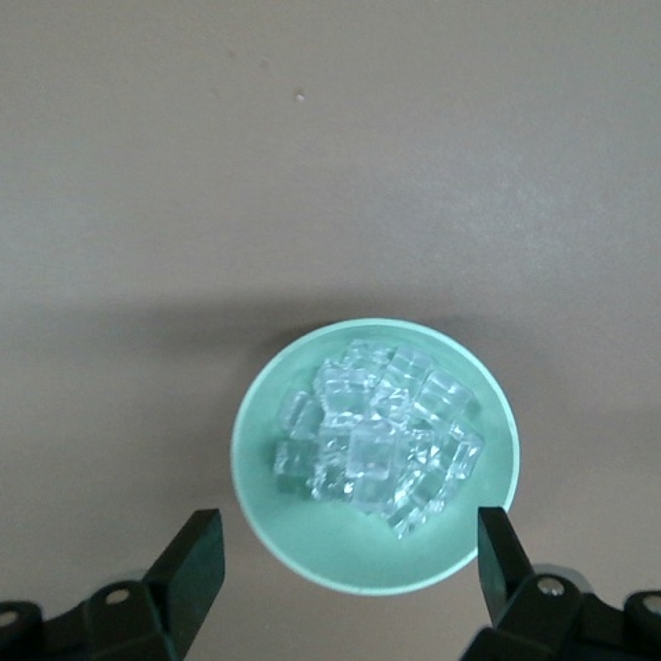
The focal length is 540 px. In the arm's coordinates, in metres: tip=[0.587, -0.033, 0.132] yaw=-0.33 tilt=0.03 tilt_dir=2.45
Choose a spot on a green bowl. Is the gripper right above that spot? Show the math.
Green bowl: pixel (346, 550)
Spot straight below the gripper: (367, 424)
Gap right in the image: about -0.012 m
Gap up in the image: about -0.067 m
Image right, in the arm's axes = (cos(yaw), sin(yaw)) = (cos(-0.33), sin(-0.33)) = (0.946, -0.324)
Image up, in the arm's axes = (-sin(yaw), cos(yaw)) = (0.324, 0.946)
Move = gap right * image right + gap up * image up = -0.012 * (0.946, -0.324) + (-0.067) * (0.324, 0.946) = (-0.033, -0.059) m
Goal = tip + move = (0.587, -0.033) + (-0.033, -0.059) = (0.554, -0.092) m
Length of the move = sqrt((-0.033)^2 + (-0.059)^2) = 0.068 m
Lined up (within 0.02 m)? 0.068 >= 0.02, so no
